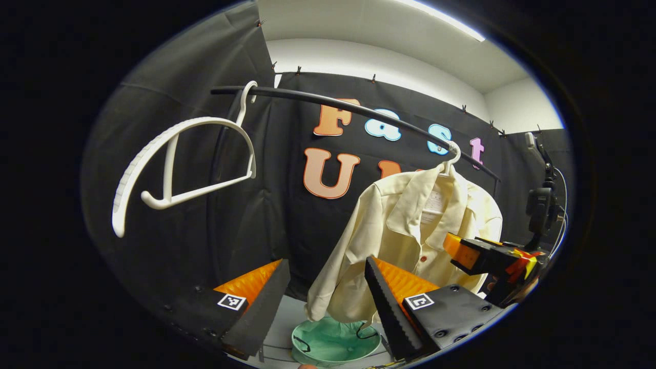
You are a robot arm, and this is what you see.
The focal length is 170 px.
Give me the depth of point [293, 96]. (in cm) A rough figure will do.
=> roughly 22 cm
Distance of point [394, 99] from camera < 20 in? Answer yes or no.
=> no
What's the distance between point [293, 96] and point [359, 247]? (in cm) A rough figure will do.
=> roughly 37 cm
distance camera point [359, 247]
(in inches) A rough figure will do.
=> roughly 14 in
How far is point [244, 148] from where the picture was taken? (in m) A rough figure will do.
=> roughly 0.76 m
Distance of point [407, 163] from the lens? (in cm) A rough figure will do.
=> roughly 86 cm
